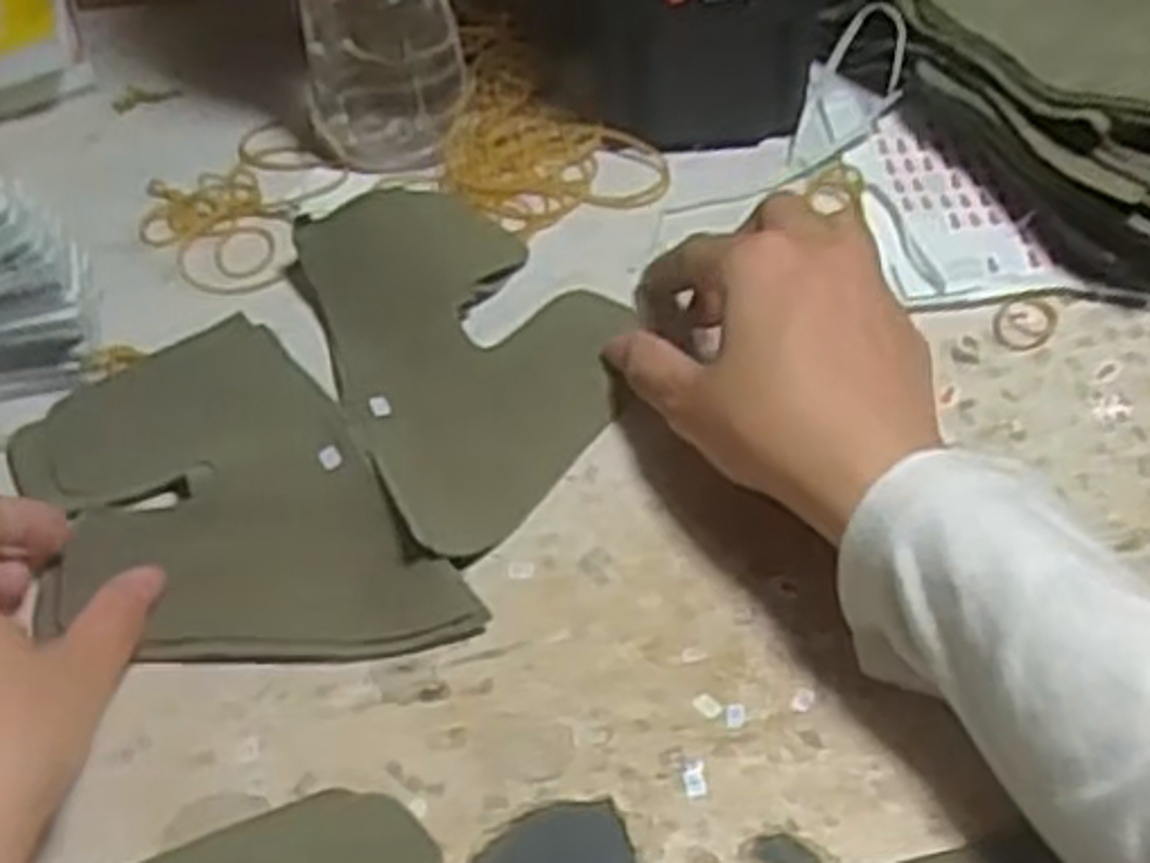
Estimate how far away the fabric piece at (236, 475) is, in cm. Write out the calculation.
Edge pixels: (32, 620), (488, 620)
Actual span ≈ 13.9 cm
Span in pixels = 488 - 32 = 456 px
Focal length ≈ 1400 px
Distance from the camera = focal length * actual span / span in pixels = 1400 * 13.9 / 456 = 42.7 cm
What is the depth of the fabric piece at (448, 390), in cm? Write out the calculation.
Edge pixels: (349, 200), (518, 526)
Actual span ≈ 12.0 cm
Span in pixels = sqrt((518 - 349)^2 + (526 - 200)^2) = 367 px
Distance from the camera = focal length * actual span / span in pixels = 1400 * 12.0 / 367 = 45.8 cm
